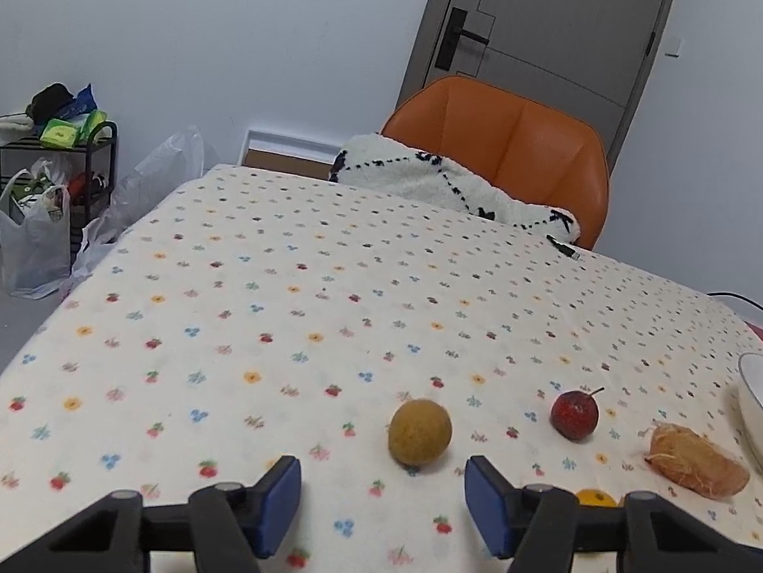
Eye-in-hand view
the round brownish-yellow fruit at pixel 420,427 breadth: 26 mm.
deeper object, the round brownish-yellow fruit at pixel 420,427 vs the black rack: The black rack.
